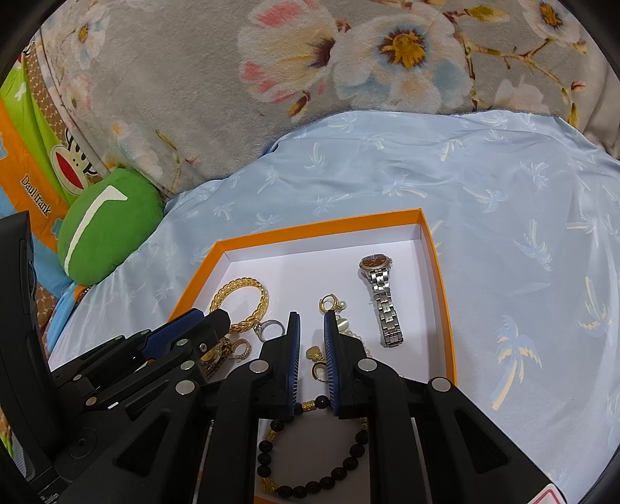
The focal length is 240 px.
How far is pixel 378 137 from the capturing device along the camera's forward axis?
0.936 feet

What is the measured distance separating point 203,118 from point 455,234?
1.468 ft

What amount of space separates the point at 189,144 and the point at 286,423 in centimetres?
50.1

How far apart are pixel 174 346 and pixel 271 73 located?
38.8cm

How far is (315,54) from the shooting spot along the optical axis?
0.258 metres

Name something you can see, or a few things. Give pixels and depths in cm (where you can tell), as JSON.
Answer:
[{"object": "gold earring", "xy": [316, 361], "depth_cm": 14.5}, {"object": "silver watch", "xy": [382, 302], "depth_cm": 15.4}, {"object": "black bead bracelet", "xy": [267, 458]}]

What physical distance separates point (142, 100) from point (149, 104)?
24 millimetres

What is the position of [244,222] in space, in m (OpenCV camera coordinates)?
(-0.092, -0.052, 0.318)

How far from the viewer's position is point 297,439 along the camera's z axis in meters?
0.109

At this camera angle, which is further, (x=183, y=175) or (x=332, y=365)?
(x=183, y=175)

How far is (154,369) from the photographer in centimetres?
8.0

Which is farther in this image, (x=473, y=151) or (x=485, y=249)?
(x=473, y=151)

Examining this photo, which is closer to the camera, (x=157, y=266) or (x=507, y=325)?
(x=507, y=325)

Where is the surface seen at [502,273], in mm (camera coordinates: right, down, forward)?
(143, 9, 138)

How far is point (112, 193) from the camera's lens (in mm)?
433

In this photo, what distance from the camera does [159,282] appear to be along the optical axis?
0.959 feet

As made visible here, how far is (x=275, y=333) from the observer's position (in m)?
0.174

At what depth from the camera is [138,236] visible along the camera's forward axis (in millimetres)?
448
